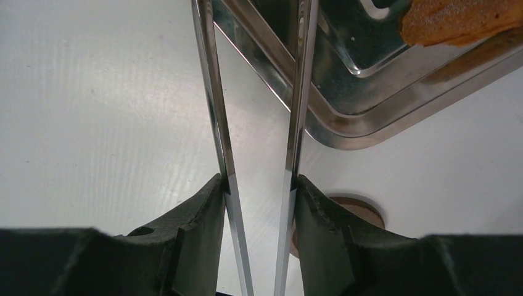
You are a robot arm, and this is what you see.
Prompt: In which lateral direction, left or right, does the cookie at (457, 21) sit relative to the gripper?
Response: right

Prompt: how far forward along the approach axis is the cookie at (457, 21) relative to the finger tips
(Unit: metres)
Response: 0.044

